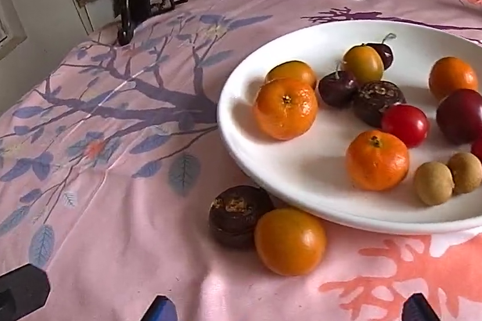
In a frame centered on the smooth round orange fruit at pixel (288, 234) with image x pointing right, is the x coordinate of the red fruit at pixel (463, 116) negative or positive?
=> positive
If the red fruit at pixel (463, 116) and the smooth round orange fruit at pixel (288, 234) swapped places, would the red fruit at pixel (463, 116) end up farther right in the picture?
=> no
